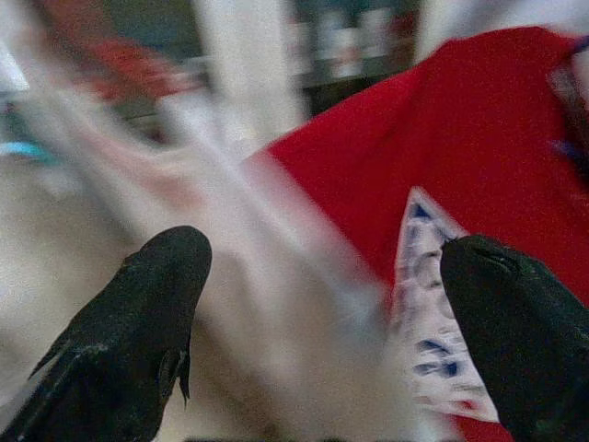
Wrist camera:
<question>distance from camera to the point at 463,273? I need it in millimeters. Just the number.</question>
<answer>91</answer>
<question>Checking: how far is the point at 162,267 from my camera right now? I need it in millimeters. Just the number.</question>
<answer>74</answer>
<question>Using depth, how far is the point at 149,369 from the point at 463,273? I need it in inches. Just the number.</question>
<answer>2.8</answer>
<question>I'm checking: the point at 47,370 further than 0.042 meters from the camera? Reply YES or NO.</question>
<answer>YES.</answer>
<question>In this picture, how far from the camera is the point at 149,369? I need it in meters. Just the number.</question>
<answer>0.067</answer>
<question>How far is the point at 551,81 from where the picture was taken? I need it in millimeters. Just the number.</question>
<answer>239</answer>
